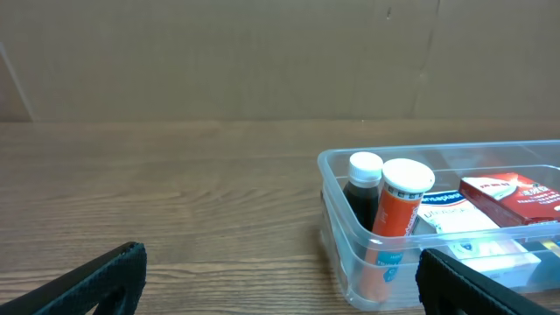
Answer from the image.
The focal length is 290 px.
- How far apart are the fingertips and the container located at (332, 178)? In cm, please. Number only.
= 16.8
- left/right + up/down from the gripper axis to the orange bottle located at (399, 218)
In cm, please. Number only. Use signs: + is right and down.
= [+8.4, +5.3]
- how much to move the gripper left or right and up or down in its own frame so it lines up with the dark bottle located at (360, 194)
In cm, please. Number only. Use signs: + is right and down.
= [+7.2, +6.9]
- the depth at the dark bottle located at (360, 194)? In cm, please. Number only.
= 25.4
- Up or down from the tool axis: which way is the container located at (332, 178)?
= down
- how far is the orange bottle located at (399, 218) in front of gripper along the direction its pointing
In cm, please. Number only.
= 8.9
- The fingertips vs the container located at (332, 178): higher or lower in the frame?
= lower
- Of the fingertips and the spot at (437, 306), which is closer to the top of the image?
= the fingertips
